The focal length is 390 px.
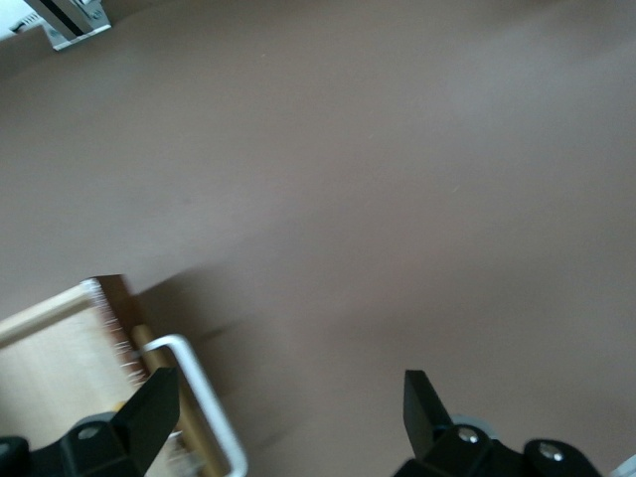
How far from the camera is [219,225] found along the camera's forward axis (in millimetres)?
538

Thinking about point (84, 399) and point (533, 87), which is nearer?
point (84, 399)

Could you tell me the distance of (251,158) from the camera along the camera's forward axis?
542mm

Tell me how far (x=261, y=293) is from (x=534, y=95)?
19.47 inches

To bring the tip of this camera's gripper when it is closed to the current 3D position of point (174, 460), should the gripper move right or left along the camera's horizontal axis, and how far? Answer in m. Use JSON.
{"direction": "left", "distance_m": 0.123}

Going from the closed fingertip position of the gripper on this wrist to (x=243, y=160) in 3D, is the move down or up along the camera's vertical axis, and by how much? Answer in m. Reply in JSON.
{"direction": "up", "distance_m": 0.172}

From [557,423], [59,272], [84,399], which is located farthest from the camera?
[557,423]

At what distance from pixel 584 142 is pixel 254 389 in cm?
60.4

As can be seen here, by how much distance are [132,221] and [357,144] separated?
332 millimetres

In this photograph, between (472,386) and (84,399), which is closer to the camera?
(84,399)

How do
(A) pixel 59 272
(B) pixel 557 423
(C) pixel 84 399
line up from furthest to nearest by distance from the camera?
(B) pixel 557 423 > (A) pixel 59 272 > (C) pixel 84 399

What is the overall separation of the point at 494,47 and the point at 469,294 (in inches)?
14.47

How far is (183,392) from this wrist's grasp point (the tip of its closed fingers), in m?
0.30

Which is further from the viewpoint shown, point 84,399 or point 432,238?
point 432,238

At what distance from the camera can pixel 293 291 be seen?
543mm

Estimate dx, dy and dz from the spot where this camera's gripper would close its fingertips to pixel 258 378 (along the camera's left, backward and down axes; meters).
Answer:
(0.076, -0.374, 0.134)

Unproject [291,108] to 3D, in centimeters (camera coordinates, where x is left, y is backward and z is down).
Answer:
(4.1, -54.7, -18.7)

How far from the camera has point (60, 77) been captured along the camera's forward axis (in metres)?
0.53

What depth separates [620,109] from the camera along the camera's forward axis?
574mm

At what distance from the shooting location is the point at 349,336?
546 mm

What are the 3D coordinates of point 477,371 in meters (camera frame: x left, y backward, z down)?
(-0.228, -0.556, 0.191)

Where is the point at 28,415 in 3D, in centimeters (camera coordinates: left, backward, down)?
(30.5, -39.9, 18.4)

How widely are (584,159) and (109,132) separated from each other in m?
0.69

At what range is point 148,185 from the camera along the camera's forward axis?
533mm

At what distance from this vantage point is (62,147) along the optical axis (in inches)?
20.72

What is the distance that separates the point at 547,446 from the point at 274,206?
472 mm

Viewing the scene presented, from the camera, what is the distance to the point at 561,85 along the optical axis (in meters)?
0.57
